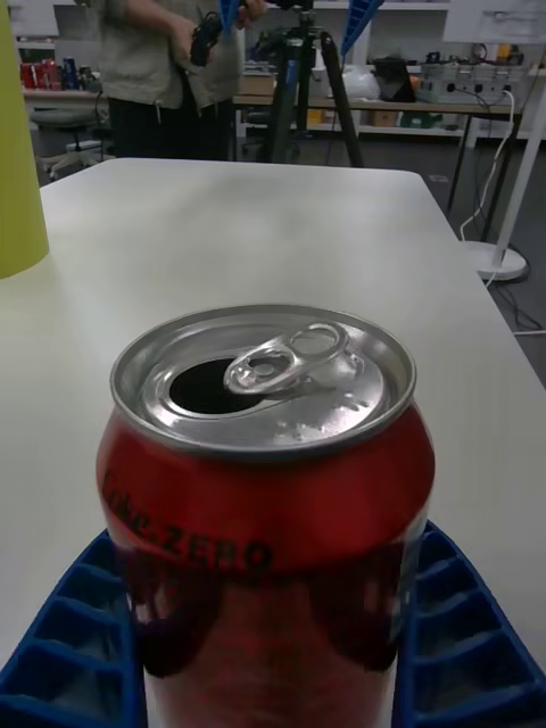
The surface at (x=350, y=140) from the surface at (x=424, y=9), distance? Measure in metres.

3.29 metres

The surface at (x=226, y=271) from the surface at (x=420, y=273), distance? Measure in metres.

0.19 metres

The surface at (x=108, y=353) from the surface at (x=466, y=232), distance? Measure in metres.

3.03 metres

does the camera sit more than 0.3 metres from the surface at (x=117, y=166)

Yep

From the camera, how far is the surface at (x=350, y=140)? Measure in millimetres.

1365 millimetres

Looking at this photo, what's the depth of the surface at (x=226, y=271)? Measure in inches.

17 inches

